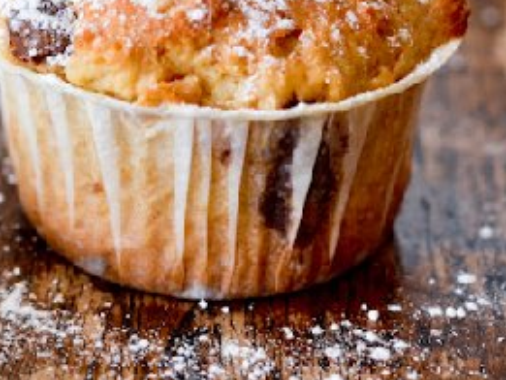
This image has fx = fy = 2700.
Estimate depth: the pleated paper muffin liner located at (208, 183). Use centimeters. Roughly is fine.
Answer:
Roughly 38 cm from the viewpoint.
